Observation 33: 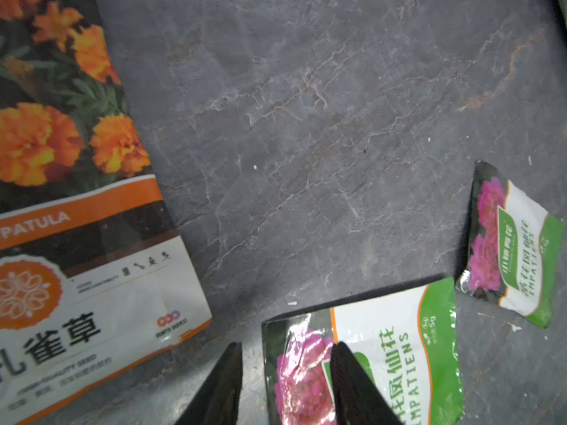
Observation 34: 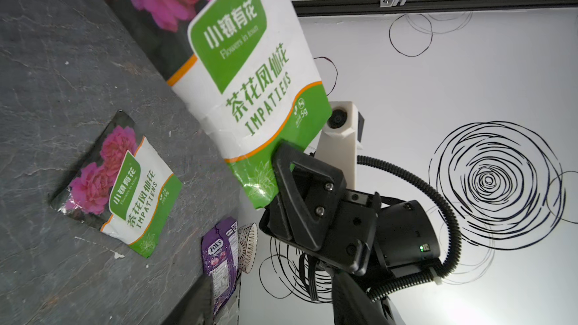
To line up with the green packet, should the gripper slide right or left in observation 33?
right
